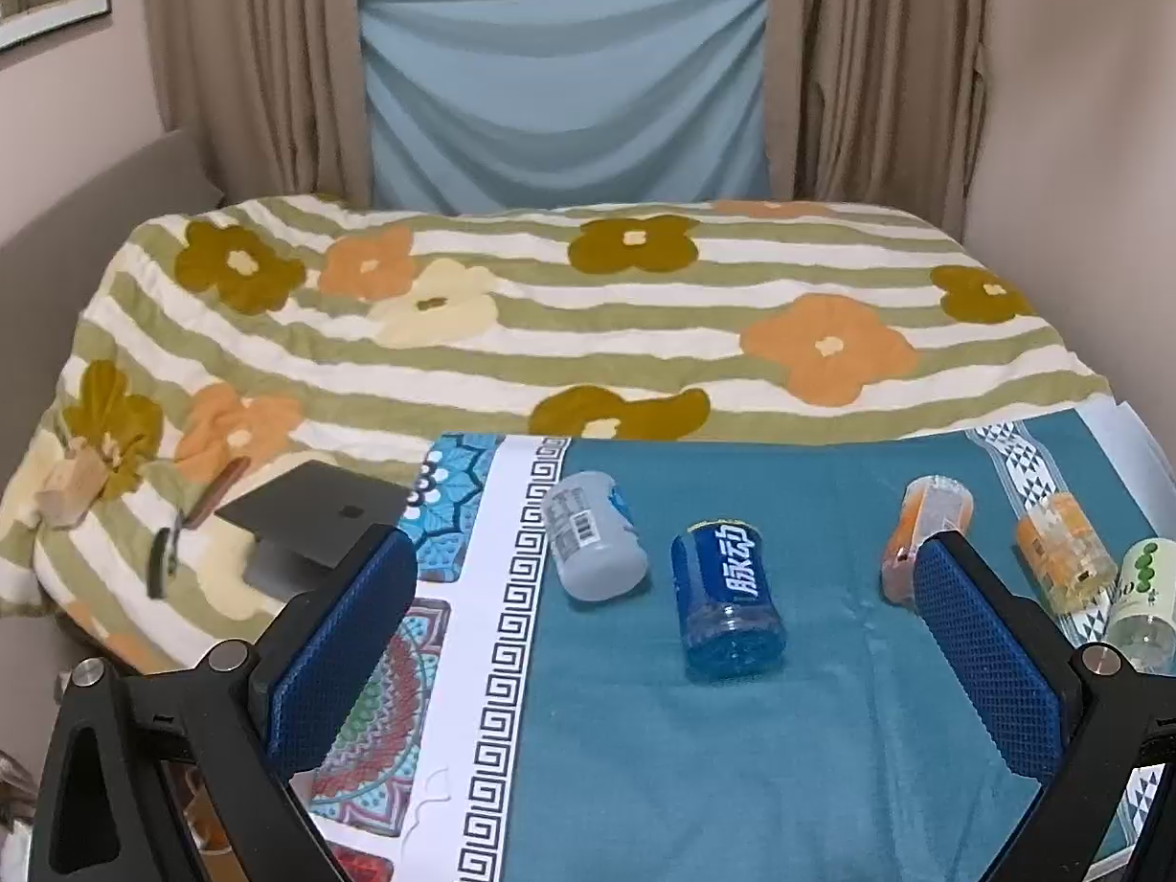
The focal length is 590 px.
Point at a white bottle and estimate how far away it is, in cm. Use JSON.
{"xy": [600, 560], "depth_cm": 36.2}
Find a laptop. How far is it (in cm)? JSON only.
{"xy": [307, 517], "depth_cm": 57.4}
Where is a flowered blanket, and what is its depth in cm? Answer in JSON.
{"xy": [281, 335], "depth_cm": 93.5}
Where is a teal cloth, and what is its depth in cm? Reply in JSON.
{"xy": [834, 798], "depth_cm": 26.9}
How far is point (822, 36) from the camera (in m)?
1.299
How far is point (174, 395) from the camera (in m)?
0.735
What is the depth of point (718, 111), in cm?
151.1
